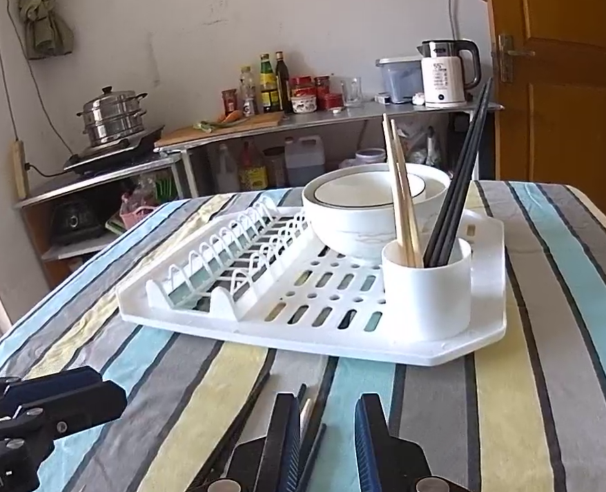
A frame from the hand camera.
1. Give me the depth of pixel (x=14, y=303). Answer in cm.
Approx. 137.2 cm.
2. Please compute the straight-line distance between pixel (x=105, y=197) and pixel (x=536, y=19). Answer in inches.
Approx. 70.9 in.
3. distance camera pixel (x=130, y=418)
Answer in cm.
Approx. 28.5 cm.
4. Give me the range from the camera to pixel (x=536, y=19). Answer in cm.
Approx. 124.8 cm.
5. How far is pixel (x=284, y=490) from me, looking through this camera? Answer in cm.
Approx. 7.5 cm.
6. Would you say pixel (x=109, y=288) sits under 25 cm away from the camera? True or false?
False.
